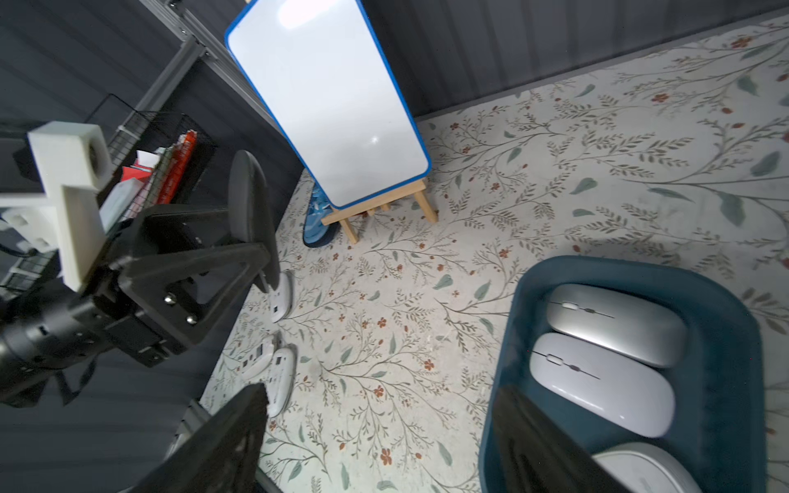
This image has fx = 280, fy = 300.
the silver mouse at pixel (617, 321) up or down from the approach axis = down
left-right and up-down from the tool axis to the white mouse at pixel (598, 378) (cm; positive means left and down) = [-20, 14]
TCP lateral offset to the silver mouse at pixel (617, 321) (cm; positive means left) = -23
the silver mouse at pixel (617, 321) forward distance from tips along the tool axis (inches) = 6
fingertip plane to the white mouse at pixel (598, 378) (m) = 0.12
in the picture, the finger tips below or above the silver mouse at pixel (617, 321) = below
